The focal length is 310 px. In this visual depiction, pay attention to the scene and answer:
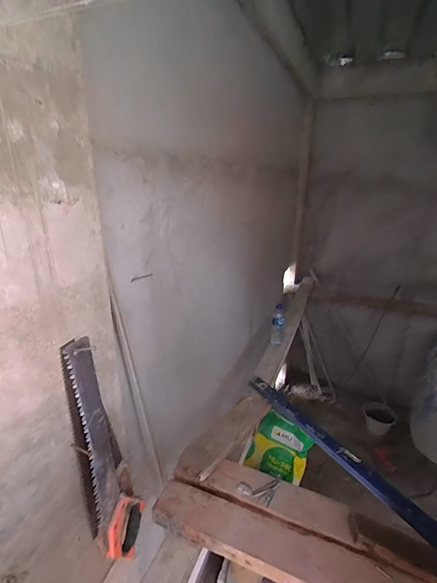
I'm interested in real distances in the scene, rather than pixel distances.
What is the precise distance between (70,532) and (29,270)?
0.537 m

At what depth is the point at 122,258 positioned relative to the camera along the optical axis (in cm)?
71.0

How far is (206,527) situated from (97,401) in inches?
16.80

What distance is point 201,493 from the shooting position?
0.811 m

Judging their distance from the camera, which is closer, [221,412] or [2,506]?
[2,506]

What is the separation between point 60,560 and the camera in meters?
0.599

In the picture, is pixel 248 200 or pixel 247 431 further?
pixel 248 200

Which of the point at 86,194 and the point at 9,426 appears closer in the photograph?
the point at 9,426

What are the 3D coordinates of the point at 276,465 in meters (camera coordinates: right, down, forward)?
(0.338, 1.017, 1.805)

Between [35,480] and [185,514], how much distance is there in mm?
416

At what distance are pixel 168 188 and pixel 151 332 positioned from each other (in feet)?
1.303

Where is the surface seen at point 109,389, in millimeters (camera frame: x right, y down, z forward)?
(-233, 209, 659)

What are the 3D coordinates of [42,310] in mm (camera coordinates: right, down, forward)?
(-275, 30, 480)

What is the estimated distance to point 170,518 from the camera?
0.759m

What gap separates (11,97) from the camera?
39.2 centimetres

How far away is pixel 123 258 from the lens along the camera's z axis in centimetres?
71.2

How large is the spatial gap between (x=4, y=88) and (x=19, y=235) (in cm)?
18.0

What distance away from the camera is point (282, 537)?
28.12 inches

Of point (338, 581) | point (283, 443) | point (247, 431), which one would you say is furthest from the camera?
point (283, 443)

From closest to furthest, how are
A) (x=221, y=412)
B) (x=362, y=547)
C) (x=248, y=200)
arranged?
(x=362, y=547) < (x=221, y=412) < (x=248, y=200)

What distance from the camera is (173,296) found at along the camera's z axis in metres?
0.937

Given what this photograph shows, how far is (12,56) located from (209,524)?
0.958m

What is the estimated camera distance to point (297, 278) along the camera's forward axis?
2.713 metres
